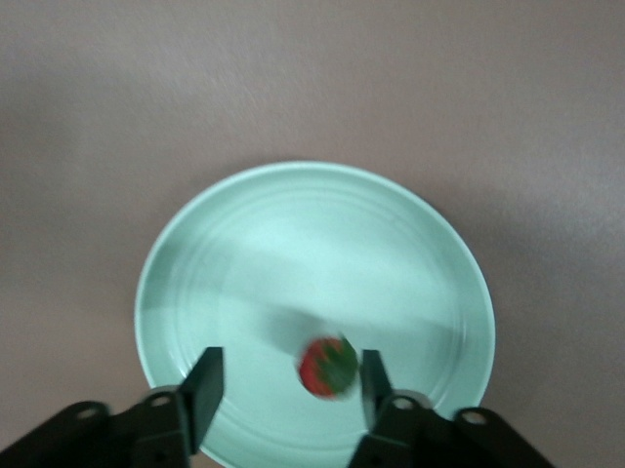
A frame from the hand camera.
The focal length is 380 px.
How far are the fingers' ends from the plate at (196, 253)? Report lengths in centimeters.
about 9.5 cm
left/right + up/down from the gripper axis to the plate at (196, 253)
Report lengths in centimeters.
left 5.8 cm, up 4.8 cm
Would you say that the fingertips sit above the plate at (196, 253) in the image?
no
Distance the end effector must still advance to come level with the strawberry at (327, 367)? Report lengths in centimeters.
about 3.9 cm
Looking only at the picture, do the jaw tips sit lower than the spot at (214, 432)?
no
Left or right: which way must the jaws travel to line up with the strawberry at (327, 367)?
right
